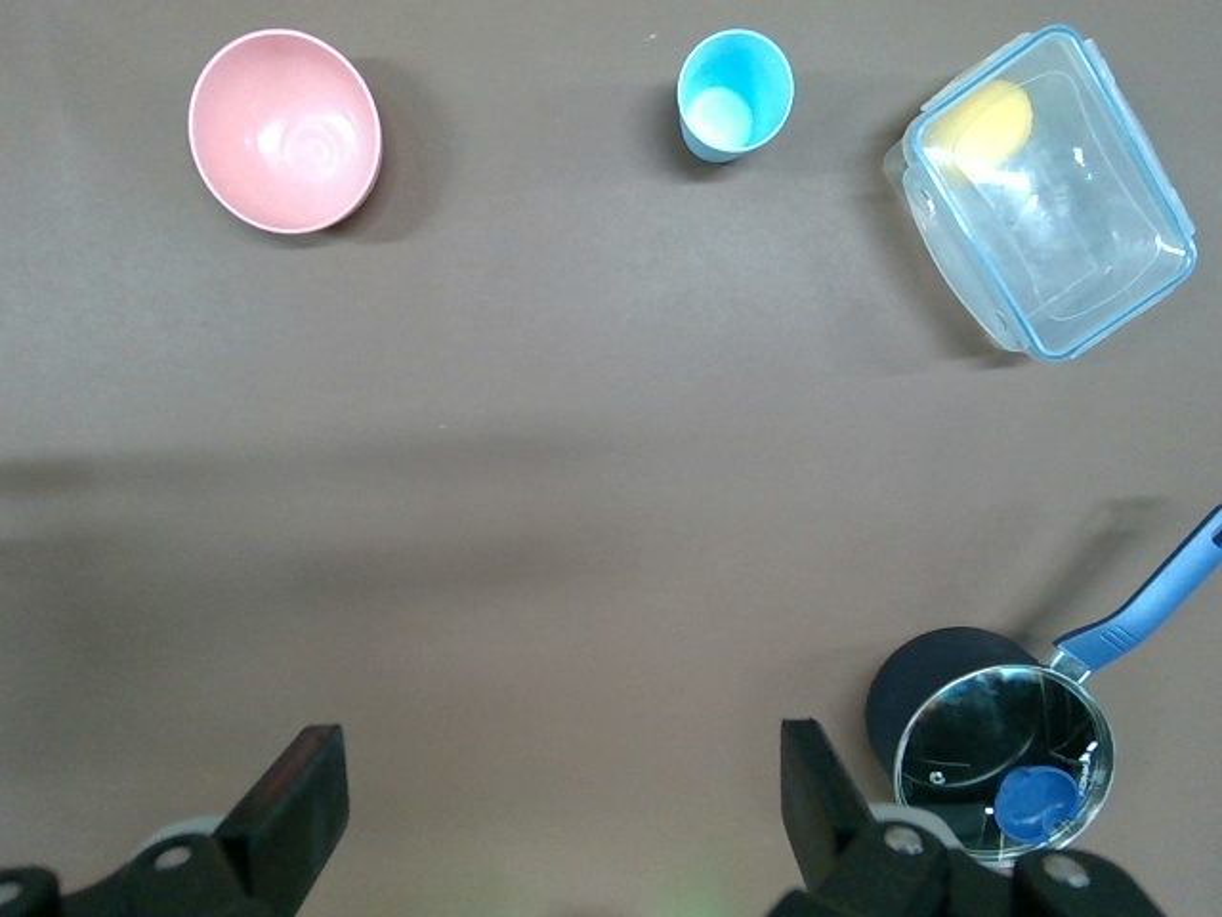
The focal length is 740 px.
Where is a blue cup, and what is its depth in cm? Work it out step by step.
Position in the image: (736, 81)
Edges: (678, 95), (793, 95)
Apparent span = 793 - 678 = 115 px
True span: about 8.3 cm
Distance = focal length * true span / apparent span = 740 * 8.3 / 115 = 53.4 cm
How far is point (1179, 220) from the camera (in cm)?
52.1
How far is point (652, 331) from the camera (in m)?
0.59
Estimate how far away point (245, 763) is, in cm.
66.3
